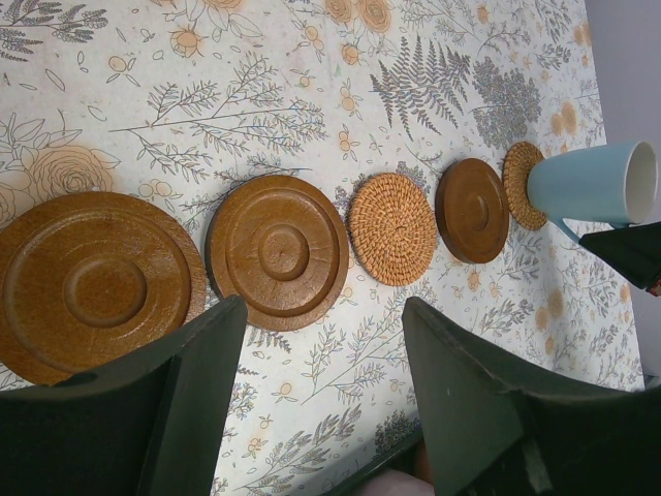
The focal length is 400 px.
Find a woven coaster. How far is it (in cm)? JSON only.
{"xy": [390, 217], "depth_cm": 34.8}
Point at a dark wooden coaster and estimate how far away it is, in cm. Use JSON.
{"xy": [276, 248], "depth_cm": 28.3}
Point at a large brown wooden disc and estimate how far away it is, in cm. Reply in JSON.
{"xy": [101, 273], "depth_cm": 21.9}
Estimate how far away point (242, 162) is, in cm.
27.8
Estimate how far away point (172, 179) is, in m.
0.25
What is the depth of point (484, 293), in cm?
42.9
